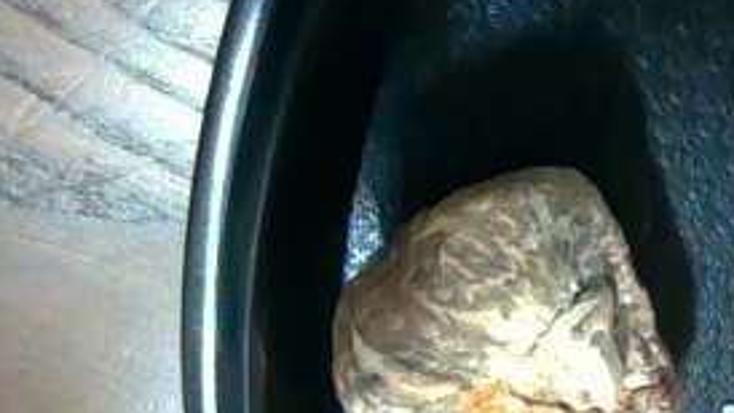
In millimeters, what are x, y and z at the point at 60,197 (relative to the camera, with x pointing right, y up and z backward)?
(-41, 2, -131)

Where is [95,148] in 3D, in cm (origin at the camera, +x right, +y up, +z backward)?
(-3.6, 0.8, -12.7)

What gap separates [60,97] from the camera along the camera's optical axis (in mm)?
125

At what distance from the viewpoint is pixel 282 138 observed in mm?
104

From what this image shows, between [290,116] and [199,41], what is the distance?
0.023 metres

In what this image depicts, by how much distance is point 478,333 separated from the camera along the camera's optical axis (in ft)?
0.322

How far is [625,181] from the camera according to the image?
0.378ft

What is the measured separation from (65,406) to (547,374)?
82 millimetres

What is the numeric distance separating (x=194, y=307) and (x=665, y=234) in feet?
0.206

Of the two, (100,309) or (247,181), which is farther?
(100,309)

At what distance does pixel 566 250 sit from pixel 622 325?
0.052 feet

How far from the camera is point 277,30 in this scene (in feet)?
0.315

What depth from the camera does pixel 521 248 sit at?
95 millimetres

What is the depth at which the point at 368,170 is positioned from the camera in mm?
119

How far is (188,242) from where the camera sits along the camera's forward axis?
107 mm

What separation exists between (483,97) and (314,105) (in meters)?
0.022

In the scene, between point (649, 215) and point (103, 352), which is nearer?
point (649, 215)

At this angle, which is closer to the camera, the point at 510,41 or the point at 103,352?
the point at 510,41

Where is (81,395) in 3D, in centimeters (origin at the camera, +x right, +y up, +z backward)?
(-4.3, -2.9, -14.6)

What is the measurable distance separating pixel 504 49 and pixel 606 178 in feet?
0.075

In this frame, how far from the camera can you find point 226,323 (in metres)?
0.111
